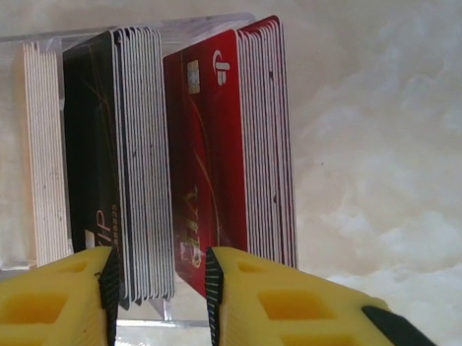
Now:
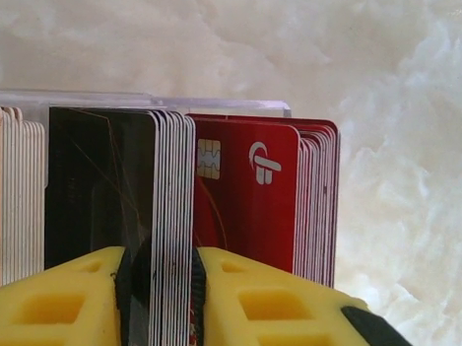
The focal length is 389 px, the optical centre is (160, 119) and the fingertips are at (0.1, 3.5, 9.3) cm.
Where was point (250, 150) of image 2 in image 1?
[213, 59]
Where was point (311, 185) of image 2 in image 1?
[255, 73]
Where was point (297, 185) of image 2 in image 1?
[239, 76]
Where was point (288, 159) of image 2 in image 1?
[232, 56]
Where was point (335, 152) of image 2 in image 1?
[279, 39]
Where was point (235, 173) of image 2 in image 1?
[207, 83]
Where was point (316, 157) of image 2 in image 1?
[258, 47]
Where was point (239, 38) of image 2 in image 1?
out of view
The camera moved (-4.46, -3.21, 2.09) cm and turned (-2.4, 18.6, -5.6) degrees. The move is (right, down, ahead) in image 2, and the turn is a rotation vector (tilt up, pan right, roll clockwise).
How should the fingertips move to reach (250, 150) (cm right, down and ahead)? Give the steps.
In image 1: (213, 59)
Lens distortion: small
With the camera's turn undone = (213, 59) rotated by (2.4, -18.6, 5.6) degrees = (92, 41)
Parallax in x = 92 - 250 = -158 px
Pixels from centre = 92 - 160 = -68 px
Depth = (focal length * move right - pixels from centre * move ahead) / parallax = (389 * (-4.46) - (-68) * 2.09) / (-158) = (-1734.94 - (-142.12)) / (-158) = -1592.82 / (-158) = 10.1 cm
Right of the camera = (x - centre x) * depth / focal length = (250 - 160) * 10.1 / 389 = 2.3 cm
Down from the camera = (y - centre y) * depth / focal length = (150 - 119) * 10.1 / 389 = 0.8 cm
Offset = (right, down, depth) - fingertips = (2.3, 0.8, 10.1) - (0.1, 3.5, 9.3) = (2.2, -2.7, 0.8) cm
Between the fingers? no
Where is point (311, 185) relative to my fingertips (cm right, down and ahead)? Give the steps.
In image 1: (255, 73)
Lens distortion: small
With the camera's turn undone = (255, 73) rotated by (2.4, -18.6, 5.6) degrees = (132, 61)
Parallax in x = 132 - 311 = -179 px
Pixels from centre = 132 - 160 = -28 px
Depth = (focal length * move right - pixels from centre * move ahead) / parallax = (389 * (-4.46) - (-28) * 2.09) / (-179) = (-1734.94 - (-58.52)) / (-179) = -1676.42 / (-179) = 9.4 cm
Right of the camera = (x - centre x) * depth / focal length = (311 - 160) * 9.4 / 389 = 3.6 cm
Down from the camera = (y - centre y) * depth / focal length = (185 - 119) * 9.4 / 389 = 1.6 cm
Offset = (right, down, depth) - fingertips = (3.6, 1.6, 9.4) - (0.1, 3.5, 9.3) = (3.5, -1.9, 0.1) cm
Between the fingers? maybe
